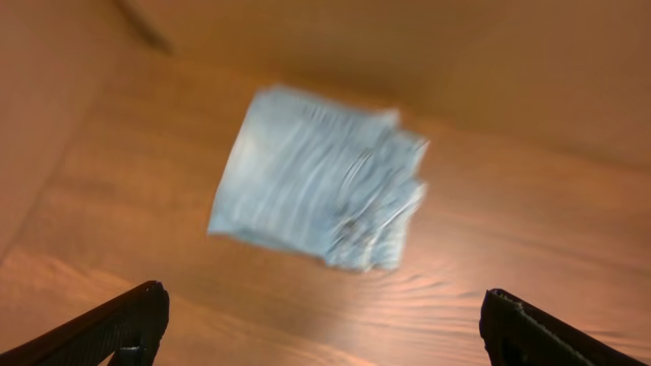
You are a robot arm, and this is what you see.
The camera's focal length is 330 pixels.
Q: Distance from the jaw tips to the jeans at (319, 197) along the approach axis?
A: 0.339 m.
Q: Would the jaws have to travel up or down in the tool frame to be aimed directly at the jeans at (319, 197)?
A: Down.
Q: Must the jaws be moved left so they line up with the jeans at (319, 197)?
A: Yes.
